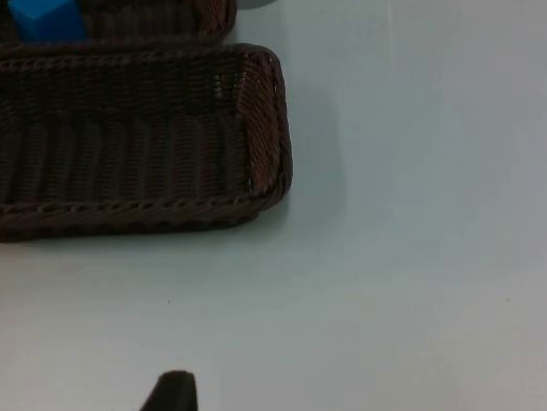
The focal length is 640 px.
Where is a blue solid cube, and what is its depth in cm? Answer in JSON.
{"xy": [44, 12], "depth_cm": 61.4}
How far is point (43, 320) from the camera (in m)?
0.469
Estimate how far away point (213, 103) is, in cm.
58.3
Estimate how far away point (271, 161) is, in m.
0.476
